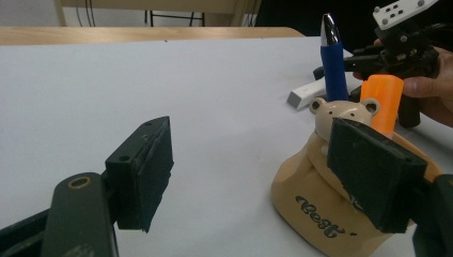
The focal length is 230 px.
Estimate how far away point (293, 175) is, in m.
0.159
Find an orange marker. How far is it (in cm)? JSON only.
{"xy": [386, 99], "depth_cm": 14.3}
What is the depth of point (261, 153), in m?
0.228
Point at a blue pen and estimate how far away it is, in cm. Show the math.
Location: (333, 61)
Edge pixels: (322, 58), (342, 56)
Size in pixels = √((342 - 322)² + (58 - 56)²) = 20 px
Actual size ≈ 1.1 cm
Distance = focal length · actual size / size in pixels = 230 · 1.1 / 20 = 12.7 cm
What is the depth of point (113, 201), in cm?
6.8
